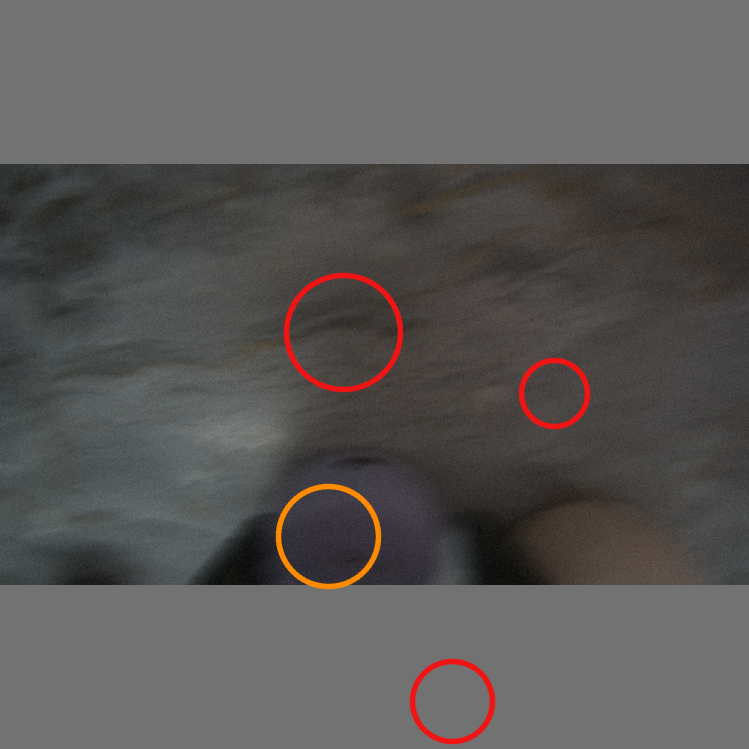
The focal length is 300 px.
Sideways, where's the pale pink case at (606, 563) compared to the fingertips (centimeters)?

5.8 cm right.

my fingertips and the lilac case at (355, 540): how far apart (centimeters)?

Approx. 2.4 cm.

